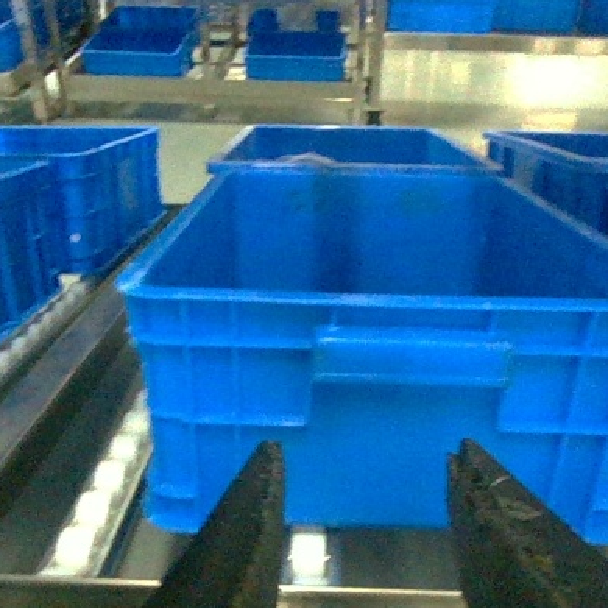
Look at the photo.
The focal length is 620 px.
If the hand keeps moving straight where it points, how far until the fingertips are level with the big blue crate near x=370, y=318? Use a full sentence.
Only counting the approach direction, the big blue crate near x=370, y=318 is forward of the fingertip plane by 20.6 centimeters.
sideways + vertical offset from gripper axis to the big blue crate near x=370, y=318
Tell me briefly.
Shift 2.1 centimeters right and 8.7 centimeters down.
